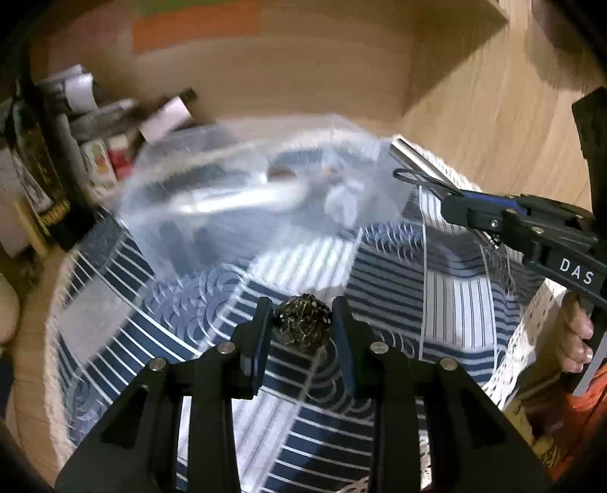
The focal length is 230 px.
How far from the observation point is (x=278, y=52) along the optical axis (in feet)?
0.921

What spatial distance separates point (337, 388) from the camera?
0.130 metres

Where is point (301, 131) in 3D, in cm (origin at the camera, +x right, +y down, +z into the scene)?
(-0.3, -16.1, 30.3)

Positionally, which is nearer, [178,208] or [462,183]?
[178,208]

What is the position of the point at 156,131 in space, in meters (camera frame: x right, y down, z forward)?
(-0.199, -0.154, 0.241)

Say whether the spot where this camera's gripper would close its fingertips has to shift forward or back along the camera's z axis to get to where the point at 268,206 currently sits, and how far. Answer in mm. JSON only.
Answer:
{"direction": "forward", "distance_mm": 33}

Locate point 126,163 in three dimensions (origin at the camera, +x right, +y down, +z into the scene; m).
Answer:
(-0.233, -0.108, 0.228)

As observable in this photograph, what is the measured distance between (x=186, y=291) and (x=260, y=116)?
0.324 m

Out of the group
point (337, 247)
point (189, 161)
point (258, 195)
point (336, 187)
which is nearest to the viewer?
point (258, 195)

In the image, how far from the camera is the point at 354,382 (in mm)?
69

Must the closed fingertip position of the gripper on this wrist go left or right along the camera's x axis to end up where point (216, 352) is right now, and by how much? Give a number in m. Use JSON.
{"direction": "left", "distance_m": 0.032}

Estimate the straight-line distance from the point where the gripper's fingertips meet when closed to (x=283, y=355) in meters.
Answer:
0.043

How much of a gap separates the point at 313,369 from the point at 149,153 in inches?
10.24

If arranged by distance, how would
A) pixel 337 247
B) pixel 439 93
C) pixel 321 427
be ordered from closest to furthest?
pixel 321 427, pixel 337 247, pixel 439 93

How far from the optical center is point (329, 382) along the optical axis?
13.2 cm

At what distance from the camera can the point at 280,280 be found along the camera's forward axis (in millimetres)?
186

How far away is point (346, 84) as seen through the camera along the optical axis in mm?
357

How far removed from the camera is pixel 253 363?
0.073m

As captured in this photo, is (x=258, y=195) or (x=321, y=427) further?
(x=258, y=195)

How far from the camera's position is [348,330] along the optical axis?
0.092 meters

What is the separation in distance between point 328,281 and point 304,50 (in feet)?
1.216

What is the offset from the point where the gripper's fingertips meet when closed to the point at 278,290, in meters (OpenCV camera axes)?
(-0.020, 0.000, 0.049)

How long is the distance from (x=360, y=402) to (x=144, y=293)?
0.183 meters

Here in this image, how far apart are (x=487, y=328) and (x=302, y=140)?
339 millimetres

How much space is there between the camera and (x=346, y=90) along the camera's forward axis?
36.9cm

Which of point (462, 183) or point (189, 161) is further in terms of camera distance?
point (462, 183)

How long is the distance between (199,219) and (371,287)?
143 mm
